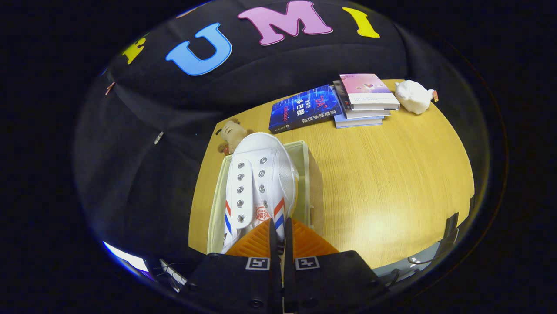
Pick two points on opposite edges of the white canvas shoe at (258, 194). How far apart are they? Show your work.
Actual size ≈ 7.8 cm
Opposite edges: (225, 191), (296, 198)
Size in pixels = √((296 − 225)² + (198 − 191)²) = 71 px
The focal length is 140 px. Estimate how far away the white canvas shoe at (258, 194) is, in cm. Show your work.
Distance from the camera = focal length × actual size ÷ size in pixels = 140 × 7.8 ÷ 71 = 15.4 cm
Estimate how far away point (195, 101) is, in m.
0.674
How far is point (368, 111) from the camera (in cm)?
35.7
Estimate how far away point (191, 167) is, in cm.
94.5
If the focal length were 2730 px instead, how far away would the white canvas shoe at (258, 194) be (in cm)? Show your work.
Distance from the camera = focal length × actual size ÷ size in pixels = 2730 × 7.8 ÷ 71 = 299.9 cm
